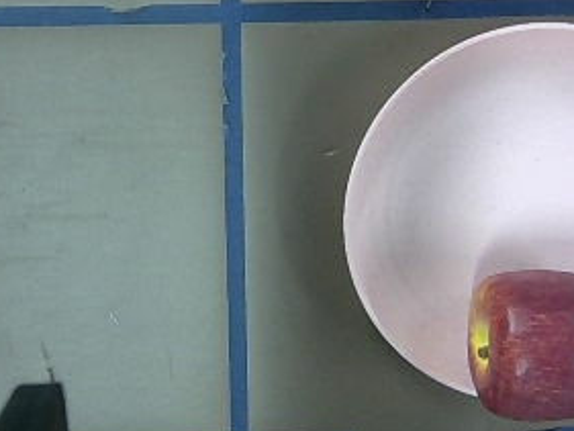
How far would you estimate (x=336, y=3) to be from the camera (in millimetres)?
473

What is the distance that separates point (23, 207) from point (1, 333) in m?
0.071

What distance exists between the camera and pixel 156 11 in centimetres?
47.1

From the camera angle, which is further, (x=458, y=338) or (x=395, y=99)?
(x=458, y=338)

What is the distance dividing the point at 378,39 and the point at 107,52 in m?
0.136

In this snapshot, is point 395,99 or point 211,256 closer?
point 395,99

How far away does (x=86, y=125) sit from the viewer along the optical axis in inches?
19.06

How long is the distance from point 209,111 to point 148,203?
58mm

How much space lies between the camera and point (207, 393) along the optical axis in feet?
1.712

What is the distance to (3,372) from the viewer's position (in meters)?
0.515

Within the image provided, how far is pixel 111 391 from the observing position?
1.705ft

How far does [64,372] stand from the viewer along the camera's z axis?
0.516 m

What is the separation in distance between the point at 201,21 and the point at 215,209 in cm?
9.7

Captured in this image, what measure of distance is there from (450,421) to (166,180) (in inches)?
8.04

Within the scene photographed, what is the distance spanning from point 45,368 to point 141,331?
56 mm

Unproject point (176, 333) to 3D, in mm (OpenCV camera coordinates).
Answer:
(-59, 63, 513)

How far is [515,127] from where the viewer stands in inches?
19.12

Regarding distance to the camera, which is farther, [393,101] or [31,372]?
[31,372]

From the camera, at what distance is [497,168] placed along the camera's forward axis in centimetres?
49.1

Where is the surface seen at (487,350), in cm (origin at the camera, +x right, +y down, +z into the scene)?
(9.6, 6.4, 46.1)

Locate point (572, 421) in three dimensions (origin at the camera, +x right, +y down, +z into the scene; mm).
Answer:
(158, 114, 534)
